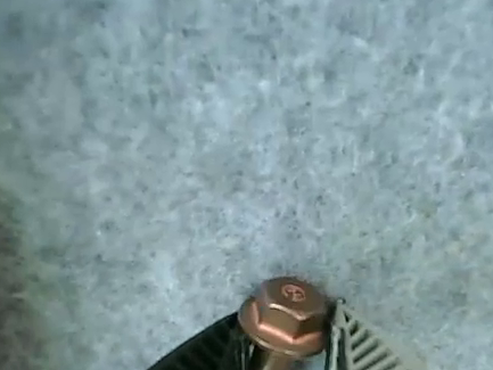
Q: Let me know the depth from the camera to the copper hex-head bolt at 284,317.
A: Approximately 4.3 inches
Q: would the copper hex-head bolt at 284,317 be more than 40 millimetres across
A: No
